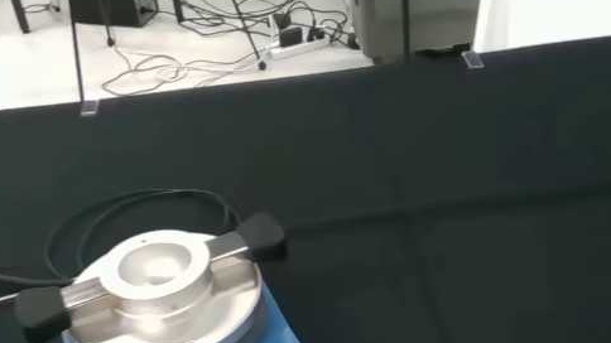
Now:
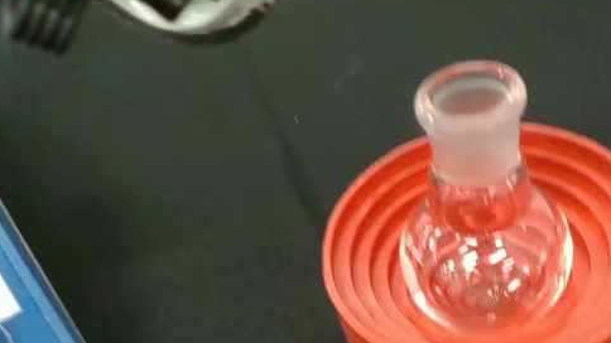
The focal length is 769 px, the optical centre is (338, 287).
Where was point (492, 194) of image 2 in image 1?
out of view
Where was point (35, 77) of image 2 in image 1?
[309, 302]
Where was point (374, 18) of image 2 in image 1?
[522, 320]
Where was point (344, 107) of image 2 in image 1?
out of view
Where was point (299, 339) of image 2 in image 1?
out of view
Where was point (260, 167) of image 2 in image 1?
out of view
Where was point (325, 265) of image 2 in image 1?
out of view
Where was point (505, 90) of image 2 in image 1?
out of view
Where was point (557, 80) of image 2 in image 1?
out of view
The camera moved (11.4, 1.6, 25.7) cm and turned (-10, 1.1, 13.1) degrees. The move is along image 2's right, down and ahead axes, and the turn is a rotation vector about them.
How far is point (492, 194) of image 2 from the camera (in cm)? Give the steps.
In image 1: out of view, so can't triangulate
Estimated depth ≈ 19.8 cm
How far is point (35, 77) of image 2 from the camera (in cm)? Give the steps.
In image 1: (309, 302)
Lens distortion: small
Without the rotation = (309, 302) rotated by (10, -1.1, -13.1) degrees = (283, 176)
Parallax in x = 283 − 35 = 248 px
Pixels from centre = 283 − 338 = -55 px
Depth = (focal length × move right − pixels from centre × move ahead) / parallax = (769 × 11.4 − (-55) × 25.7) / 248 = (8766.6 − (-1413.5)) / 248 = 10180.1 / 248 = 41.0 cm
